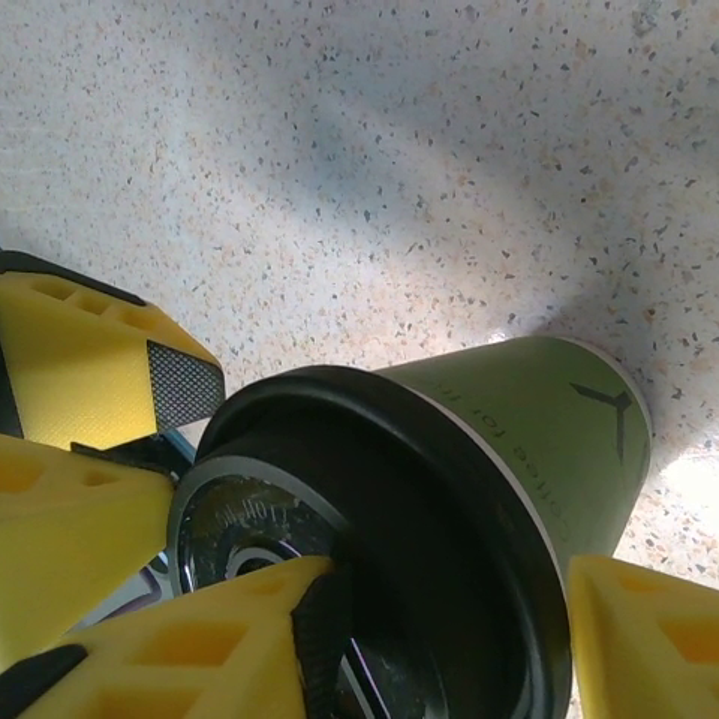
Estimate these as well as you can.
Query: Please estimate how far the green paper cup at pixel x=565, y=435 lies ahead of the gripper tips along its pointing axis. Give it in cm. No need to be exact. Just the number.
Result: 3
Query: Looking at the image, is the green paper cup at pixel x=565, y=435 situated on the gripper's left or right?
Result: right
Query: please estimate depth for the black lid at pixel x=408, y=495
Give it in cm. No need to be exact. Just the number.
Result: 9
